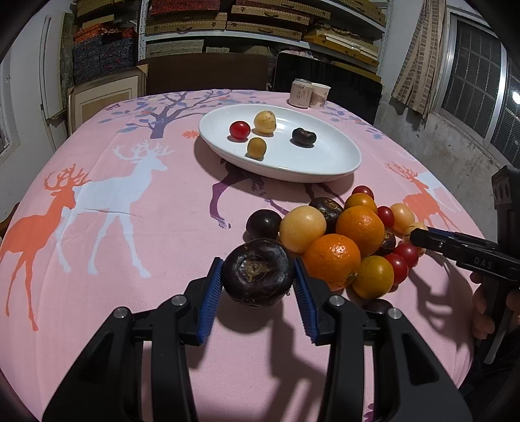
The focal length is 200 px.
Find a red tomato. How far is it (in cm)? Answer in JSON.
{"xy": [240, 130], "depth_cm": 27.8}
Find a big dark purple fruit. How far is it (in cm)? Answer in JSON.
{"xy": [257, 273], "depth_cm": 10.4}
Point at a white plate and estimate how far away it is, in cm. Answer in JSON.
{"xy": [325, 162], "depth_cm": 28.6}
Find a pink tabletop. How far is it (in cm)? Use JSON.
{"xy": [130, 260], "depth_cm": 13.9}
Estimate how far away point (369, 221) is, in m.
0.146
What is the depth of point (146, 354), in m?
0.093
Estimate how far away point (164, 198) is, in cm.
19.8
